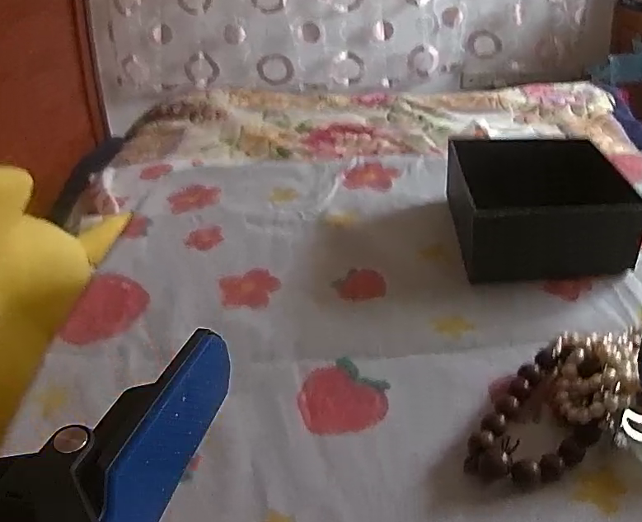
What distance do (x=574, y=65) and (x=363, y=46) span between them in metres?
0.999

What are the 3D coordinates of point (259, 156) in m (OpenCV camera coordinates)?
(-0.149, -0.239, 1.168)

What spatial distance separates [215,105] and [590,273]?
119.0cm

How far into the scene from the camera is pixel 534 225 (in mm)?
301

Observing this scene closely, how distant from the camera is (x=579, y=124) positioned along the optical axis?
3.869ft

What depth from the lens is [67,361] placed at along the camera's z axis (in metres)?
0.304

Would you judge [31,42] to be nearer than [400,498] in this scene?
No

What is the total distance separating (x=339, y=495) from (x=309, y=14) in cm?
206.9

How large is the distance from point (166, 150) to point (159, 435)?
45.42 inches

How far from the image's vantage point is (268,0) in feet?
6.295

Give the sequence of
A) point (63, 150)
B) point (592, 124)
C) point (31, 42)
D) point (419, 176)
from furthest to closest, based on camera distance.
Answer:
point (592, 124) → point (63, 150) → point (31, 42) → point (419, 176)

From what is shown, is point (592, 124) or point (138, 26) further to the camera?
point (138, 26)

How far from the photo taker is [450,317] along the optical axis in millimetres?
313

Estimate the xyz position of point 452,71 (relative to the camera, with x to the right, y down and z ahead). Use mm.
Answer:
(569, -844, 2094)

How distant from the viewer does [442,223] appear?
0.402 meters

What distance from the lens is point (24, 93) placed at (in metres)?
0.903

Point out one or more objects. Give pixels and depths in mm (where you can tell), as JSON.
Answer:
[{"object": "strawberry-and-flower sheet", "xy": [353, 312], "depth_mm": 327}, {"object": "open black box", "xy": [547, 217], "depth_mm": 297}, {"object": "dark brown bead bracelet", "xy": [522, 431]}, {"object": "folded floral quilt", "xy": [370, 118], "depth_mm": 1341}]

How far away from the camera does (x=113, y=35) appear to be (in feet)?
6.517
